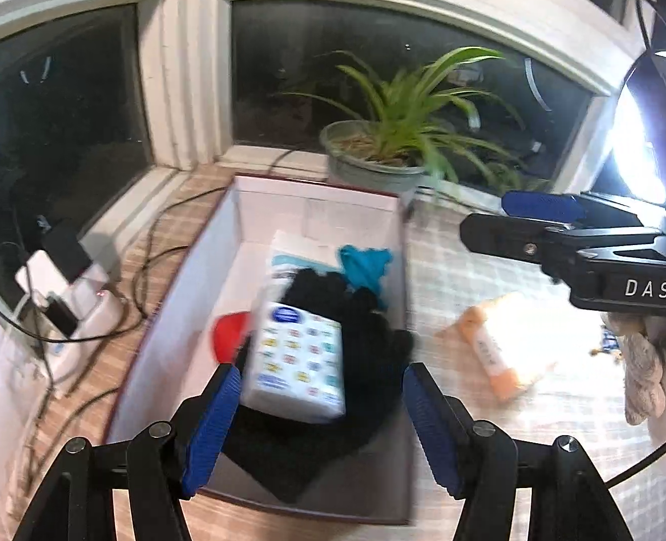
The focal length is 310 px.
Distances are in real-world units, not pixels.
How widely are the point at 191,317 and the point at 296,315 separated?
12.1 cm

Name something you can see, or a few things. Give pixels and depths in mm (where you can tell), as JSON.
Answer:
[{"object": "white-lined box", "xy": [207, 275], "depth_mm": 286}, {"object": "blue funnel", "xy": [366, 265], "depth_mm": 296}, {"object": "orange tissue pack", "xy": [500, 350], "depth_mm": 273}, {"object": "checked tablecloth", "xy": [454, 265], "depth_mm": 414}, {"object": "potted spider plant", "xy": [378, 164]}, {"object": "starred tissue pack", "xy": [297, 361], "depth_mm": 170}]

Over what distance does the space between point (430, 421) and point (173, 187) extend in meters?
0.52

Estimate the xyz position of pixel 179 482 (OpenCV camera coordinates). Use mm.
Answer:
(-36, 50, 54)

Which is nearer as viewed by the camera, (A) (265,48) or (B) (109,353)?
(B) (109,353)

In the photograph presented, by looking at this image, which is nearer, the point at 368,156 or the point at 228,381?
the point at 228,381

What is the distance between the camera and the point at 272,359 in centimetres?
16.4

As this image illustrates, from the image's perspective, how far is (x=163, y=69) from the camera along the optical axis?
349 millimetres

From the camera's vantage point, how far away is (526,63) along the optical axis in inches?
13.36

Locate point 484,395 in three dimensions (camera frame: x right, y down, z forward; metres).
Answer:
(0.162, 0.129, 0.281)

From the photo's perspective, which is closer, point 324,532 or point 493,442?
point 493,442

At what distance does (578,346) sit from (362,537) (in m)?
0.39

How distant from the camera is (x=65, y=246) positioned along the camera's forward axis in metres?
0.23

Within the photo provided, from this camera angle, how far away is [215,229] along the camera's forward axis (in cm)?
28.8

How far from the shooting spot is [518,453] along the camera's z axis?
0.200ft

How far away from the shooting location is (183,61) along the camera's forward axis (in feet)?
1.18

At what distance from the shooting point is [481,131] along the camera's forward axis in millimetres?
446

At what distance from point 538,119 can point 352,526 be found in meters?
0.62
